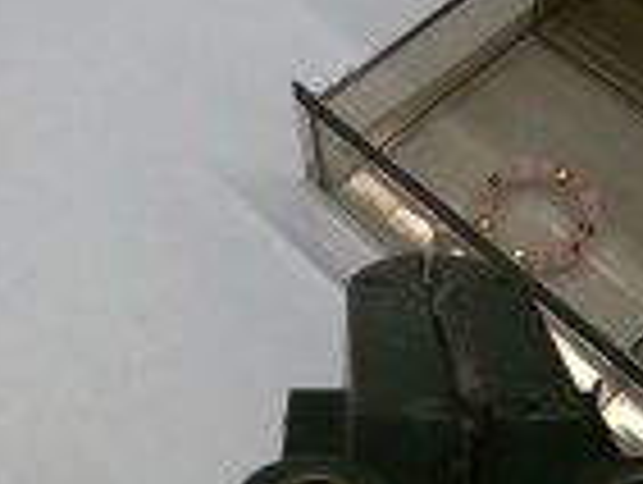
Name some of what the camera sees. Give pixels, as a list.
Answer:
- small bead bracelet (531, 216)

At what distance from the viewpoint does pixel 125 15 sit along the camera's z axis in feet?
0.816

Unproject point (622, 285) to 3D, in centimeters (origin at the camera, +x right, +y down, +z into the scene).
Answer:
(6.0, 0.9, 19.7)

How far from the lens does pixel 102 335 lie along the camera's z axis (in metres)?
0.199

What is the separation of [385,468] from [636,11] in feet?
0.618

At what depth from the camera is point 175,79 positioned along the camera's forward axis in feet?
0.775

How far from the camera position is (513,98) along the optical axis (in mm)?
225

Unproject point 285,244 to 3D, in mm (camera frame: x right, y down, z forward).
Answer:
(-7, 1, 209)

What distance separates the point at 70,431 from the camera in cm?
18.8

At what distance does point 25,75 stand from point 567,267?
0.135 metres

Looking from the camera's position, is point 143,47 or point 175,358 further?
point 143,47

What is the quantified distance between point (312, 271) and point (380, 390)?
0.409 ft

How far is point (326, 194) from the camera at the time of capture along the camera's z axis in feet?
0.703

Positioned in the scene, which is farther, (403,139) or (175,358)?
(403,139)

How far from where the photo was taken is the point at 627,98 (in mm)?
223

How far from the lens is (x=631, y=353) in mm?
187

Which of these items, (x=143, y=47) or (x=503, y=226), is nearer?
(x=503, y=226)

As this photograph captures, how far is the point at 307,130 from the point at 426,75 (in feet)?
0.140
